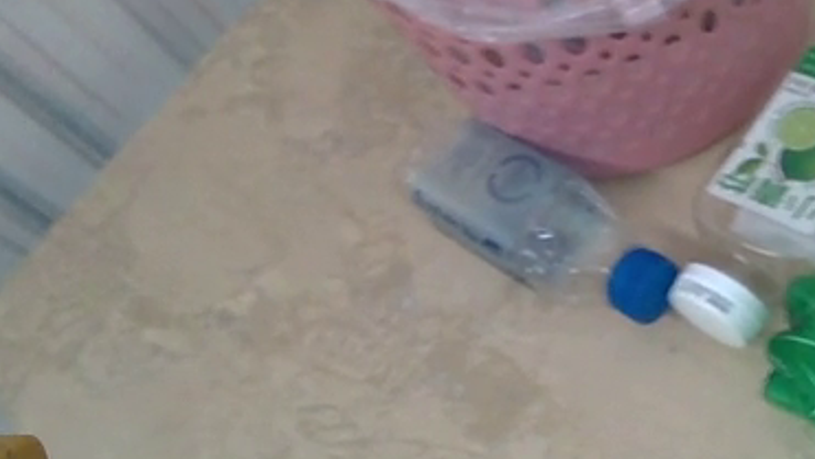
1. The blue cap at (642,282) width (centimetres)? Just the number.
2.6
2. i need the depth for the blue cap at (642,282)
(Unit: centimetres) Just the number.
37.9
